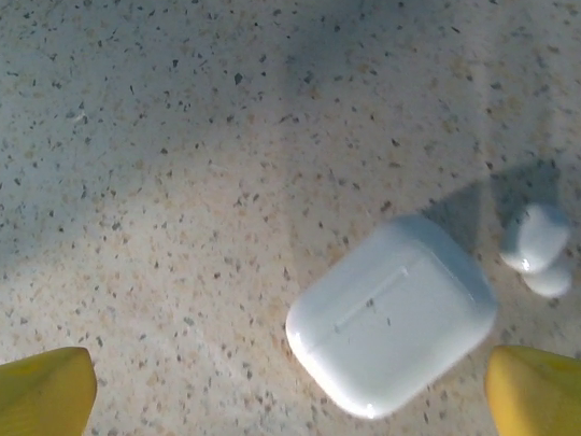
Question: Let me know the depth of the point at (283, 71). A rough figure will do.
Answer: ~16cm

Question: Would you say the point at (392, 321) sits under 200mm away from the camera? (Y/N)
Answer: Y

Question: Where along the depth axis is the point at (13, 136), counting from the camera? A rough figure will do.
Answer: ~18cm

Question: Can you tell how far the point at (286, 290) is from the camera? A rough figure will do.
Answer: ~15cm

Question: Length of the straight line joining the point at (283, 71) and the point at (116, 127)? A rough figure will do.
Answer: ~7cm

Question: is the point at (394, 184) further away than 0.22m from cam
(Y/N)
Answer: N

